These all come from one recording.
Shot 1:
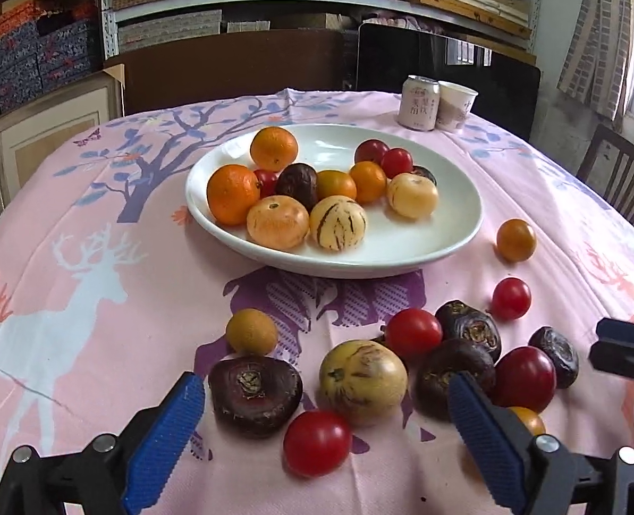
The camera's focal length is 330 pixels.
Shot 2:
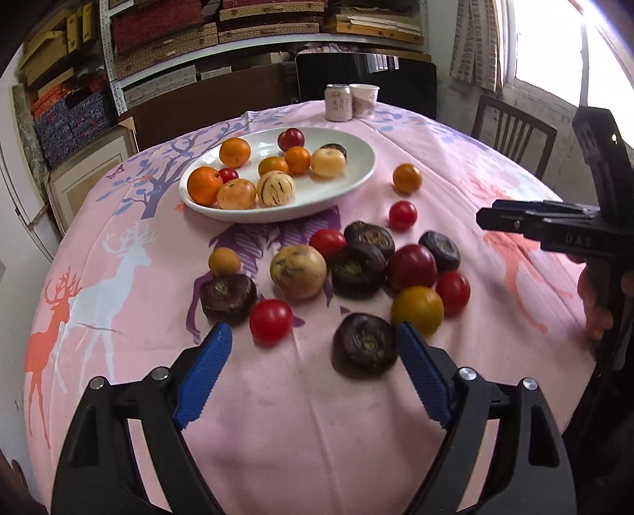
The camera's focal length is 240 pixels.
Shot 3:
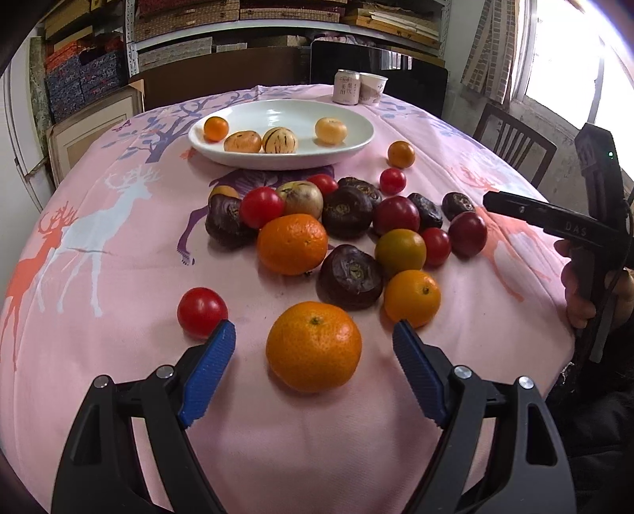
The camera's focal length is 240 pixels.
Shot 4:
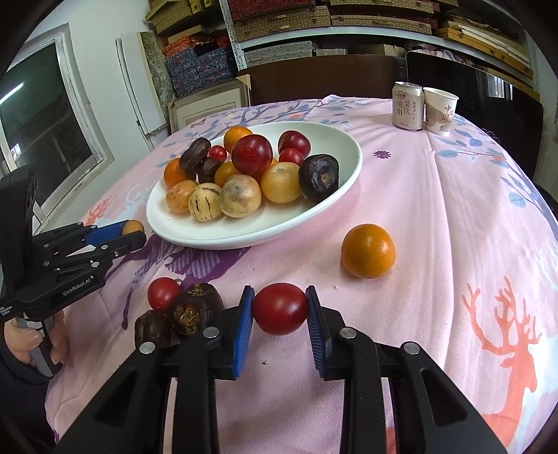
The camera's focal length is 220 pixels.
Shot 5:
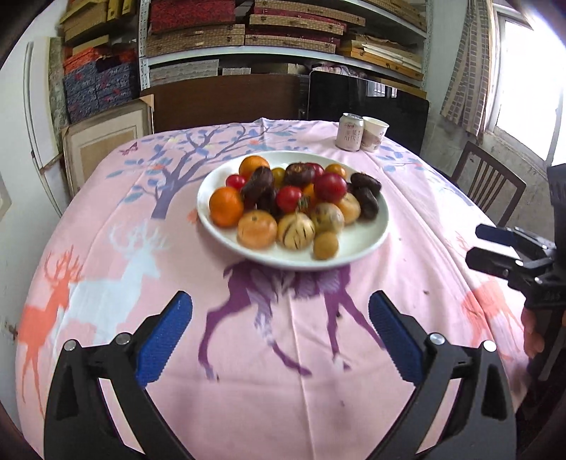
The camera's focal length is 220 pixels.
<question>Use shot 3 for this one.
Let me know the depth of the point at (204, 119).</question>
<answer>29.9 centimeters</answer>
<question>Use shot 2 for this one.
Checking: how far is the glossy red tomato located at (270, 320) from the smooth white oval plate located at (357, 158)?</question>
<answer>24.7 centimeters</answer>
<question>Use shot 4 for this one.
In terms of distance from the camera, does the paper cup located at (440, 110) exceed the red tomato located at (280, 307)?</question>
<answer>Yes</answer>
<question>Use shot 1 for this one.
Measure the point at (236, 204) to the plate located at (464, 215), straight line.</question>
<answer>18.3 centimeters</answer>
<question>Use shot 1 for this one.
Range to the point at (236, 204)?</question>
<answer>22.6 centimeters</answer>
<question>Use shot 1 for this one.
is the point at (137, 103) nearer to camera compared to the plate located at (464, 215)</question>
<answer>No</answer>
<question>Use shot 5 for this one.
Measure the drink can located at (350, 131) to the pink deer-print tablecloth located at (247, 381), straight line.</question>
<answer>52.7 centimeters</answer>
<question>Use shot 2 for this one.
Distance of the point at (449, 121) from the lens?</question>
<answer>130.6 centimeters</answer>
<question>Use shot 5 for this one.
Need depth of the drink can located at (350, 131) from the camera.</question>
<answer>46.9 centimeters</answer>
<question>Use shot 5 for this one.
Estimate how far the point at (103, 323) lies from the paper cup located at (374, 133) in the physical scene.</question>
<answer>62.8 centimeters</answer>
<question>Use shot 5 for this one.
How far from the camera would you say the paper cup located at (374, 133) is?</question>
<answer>47.4 centimeters</answer>
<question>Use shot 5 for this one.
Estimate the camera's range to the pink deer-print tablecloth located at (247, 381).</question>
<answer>14.3 centimeters</answer>
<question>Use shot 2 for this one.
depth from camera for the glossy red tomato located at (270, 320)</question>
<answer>14.9 centimeters</answer>
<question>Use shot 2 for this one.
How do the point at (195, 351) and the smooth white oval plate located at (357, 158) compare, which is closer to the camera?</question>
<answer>The point at (195, 351)</answer>
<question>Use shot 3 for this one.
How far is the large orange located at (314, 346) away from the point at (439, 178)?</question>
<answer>29.1 centimeters</answer>
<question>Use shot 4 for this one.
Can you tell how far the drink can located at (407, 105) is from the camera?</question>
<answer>28.0 centimeters</answer>
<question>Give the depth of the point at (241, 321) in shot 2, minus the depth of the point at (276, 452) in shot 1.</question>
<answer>4.1 centimeters</answer>
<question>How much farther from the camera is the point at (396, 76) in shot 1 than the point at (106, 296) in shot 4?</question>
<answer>91.9 centimeters</answer>
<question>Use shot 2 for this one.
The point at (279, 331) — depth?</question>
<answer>15.0 centimeters</answer>
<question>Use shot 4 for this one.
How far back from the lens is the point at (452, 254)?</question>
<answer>13.3 centimeters</answer>
